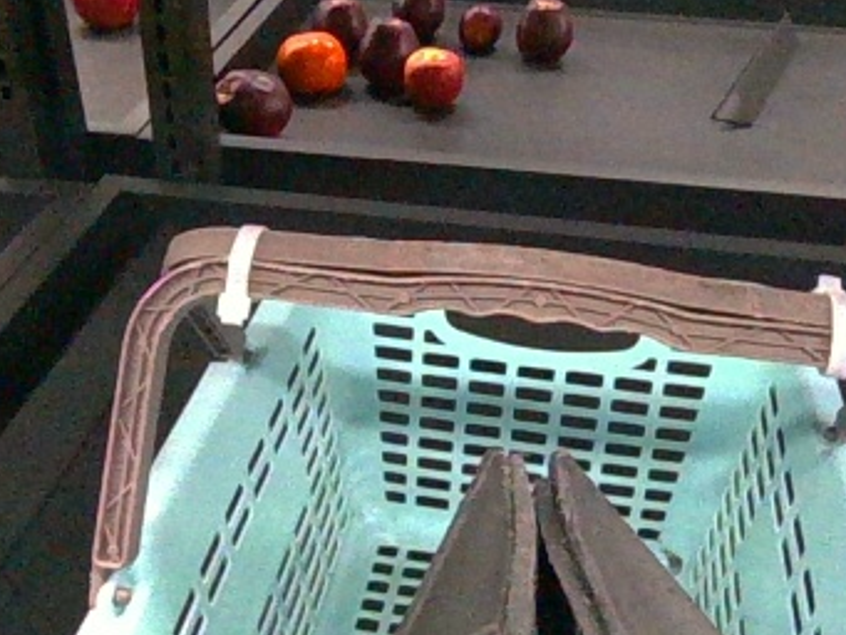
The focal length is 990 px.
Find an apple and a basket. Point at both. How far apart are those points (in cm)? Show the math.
Apple: at (432, 73), depth ≈ 119.3 cm
Basket: at (301, 492), depth ≈ 52.5 cm
Offset across the image ≈ 36.0 cm
Depth offset = 119.3 − 52.5 = 66.8 cm
Straight-line distance = √(offset across the image² + depth offset²) = √(36.0² + 66.8²) = 75.9 cm
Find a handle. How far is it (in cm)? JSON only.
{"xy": [693, 313], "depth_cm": 32.4}
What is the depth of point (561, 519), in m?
0.09
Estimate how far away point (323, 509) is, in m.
0.56
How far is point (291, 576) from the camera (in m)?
0.51
